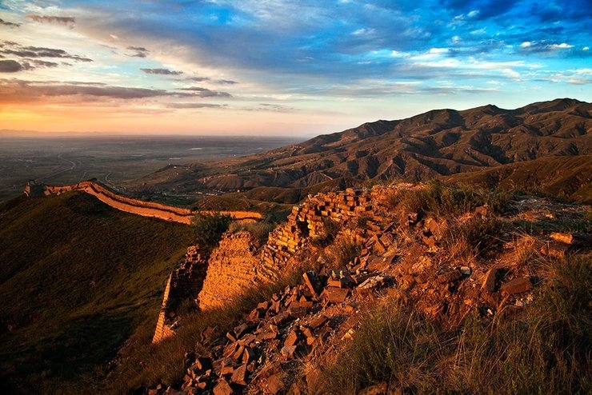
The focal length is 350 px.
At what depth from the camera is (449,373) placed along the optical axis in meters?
2.99

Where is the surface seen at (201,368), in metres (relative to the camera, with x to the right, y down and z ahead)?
(-1.48, 2.67, 5.50)

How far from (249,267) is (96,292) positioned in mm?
15360

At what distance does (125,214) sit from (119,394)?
32609 millimetres

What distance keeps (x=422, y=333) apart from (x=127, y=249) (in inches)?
1097

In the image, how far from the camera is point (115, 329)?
623 inches

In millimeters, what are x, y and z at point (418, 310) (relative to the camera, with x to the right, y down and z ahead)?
(1429, 1317, 4090)

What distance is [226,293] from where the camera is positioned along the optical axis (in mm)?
11922

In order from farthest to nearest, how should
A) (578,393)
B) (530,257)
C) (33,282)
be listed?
(33,282), (530,257), (578,393)

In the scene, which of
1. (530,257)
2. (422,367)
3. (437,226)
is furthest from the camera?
(437,226)

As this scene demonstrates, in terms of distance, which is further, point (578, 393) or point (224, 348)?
point (224, 348)

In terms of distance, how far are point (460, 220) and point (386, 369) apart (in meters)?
3.51

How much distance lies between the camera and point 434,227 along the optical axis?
589cm

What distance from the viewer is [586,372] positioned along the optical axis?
271 centimetres

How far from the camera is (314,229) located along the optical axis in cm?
970

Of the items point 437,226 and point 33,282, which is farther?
point 33,282

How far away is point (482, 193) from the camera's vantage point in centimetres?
682

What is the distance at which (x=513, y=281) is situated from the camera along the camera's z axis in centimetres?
409

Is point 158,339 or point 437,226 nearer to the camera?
point 437,226

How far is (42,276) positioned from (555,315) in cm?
2958

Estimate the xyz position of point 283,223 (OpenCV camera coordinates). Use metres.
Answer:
(-0.41, 0.85, 11.49)

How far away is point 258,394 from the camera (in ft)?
13.5

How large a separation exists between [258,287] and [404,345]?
17.3 feet
